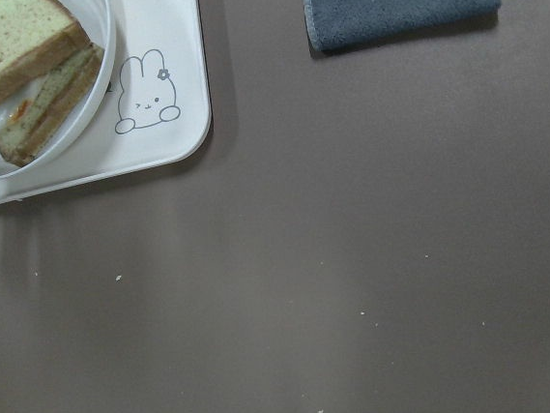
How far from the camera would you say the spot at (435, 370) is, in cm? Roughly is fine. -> 27
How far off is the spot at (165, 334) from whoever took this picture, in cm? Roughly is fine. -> 34
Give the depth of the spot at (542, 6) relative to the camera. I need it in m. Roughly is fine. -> 0.27
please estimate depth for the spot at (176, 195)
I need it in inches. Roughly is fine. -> 14
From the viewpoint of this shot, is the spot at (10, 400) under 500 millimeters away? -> yep
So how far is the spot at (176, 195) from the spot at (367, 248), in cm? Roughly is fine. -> 15
